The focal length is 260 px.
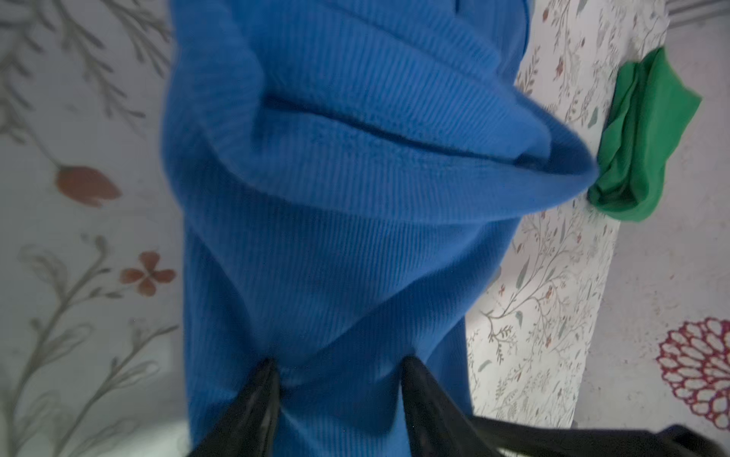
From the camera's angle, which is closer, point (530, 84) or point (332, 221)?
point (332, 221)

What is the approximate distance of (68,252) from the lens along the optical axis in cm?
6.5

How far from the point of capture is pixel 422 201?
7.1cm

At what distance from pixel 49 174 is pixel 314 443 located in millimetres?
111

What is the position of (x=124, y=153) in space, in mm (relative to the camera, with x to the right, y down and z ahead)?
(-58, -18, 68)

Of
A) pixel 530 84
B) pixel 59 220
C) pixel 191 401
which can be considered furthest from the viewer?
pixel 530 84

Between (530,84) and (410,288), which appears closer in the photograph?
(410,288)

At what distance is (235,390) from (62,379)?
44 millimetres

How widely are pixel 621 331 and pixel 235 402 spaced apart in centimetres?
71.6

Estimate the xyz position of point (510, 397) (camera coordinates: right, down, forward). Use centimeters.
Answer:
(16.4, 15.8, 25.3)

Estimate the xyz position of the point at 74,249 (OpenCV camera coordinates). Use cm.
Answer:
(-6.9, 0.5, 6.6)

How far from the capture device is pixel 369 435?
0.096 m

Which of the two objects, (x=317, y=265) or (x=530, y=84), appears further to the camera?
(x=530, y=84)

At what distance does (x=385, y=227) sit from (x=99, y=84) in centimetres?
8.1

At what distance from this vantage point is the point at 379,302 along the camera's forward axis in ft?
0.294

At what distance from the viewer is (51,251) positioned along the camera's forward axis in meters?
0.063

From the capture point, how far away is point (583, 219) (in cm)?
28.5

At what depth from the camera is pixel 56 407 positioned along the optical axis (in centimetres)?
6.9

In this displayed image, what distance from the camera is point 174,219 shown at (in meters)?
0.076

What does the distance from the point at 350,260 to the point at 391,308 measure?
0.085ft

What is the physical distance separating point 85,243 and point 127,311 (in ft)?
0.069

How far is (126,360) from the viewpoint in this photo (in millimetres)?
76

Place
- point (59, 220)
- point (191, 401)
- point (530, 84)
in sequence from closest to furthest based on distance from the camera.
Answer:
1. point (59, 220)
2. point (191, 401)
3. point (530, 84)
